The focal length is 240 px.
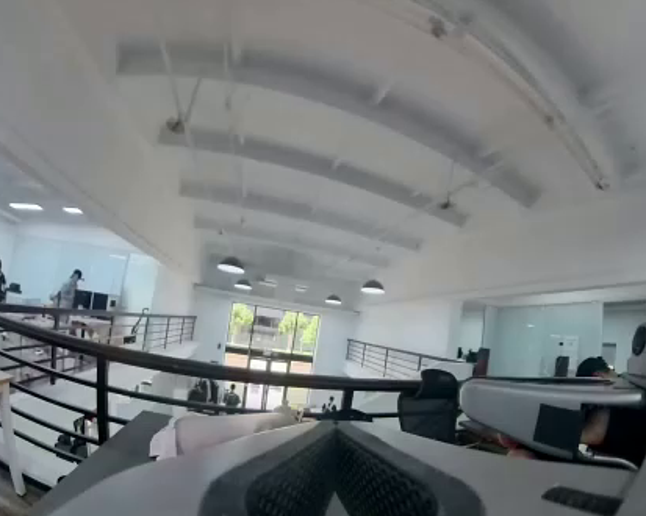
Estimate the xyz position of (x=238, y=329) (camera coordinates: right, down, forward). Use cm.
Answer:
(-273.9, 221.4, 709.4)

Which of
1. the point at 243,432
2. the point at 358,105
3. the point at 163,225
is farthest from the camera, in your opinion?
the point at 163,225

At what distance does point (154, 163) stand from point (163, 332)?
3.823 meters

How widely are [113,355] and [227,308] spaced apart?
21.635 ft

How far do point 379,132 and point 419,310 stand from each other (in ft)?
13.691

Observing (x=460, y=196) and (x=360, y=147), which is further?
(x=460, y=196)

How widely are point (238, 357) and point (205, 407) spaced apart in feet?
21.585

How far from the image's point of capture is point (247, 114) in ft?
9.679

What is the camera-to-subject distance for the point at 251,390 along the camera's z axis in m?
7.023

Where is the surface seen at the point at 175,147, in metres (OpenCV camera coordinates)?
(-2.365, -1.878, 3.480)

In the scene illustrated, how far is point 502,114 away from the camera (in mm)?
2082

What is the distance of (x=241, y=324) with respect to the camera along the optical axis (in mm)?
7153

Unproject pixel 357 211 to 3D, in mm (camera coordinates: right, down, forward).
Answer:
(721, -990, 5032)

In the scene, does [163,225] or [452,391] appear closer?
[452,391]

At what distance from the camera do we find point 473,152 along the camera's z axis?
2737 millimetres

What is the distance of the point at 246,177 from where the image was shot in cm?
434.0

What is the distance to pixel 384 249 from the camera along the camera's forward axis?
241.15 inches

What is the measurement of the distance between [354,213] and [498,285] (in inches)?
126.16

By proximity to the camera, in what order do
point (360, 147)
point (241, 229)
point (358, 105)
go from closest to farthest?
point (358, 105)
point (360, 147)
point (241, 229)

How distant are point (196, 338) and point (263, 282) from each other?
278.1 centimetres

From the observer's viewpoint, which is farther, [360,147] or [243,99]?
[360,147]

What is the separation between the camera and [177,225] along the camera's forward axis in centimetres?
486.1

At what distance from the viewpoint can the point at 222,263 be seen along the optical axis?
4288mm
